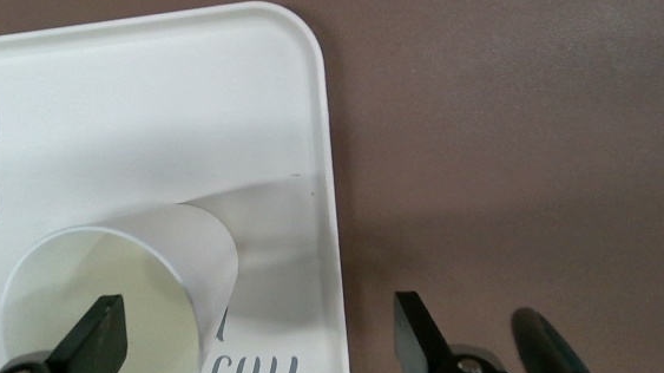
1. Is the cup @ <170, 259> to be moved right or left in the image to line up with the gripper, which stays still?
Right.
2. gripper goes 0.2 metres forward, fingertips past the tray @ <46, 131>? Yes or no?
Yes.
3. So, is the tray @ <46, 131> currently left of my fingers? Yes or no?
Yes.
4. With respect to the picture, does the cup @ <170, 259> head down or up to reach the tray @ <46, 131>?
Up.
5. If the cup @ <170, 259> is the reference, is the tray @ <46, 131> closer to the camera or farther away?
Farther.
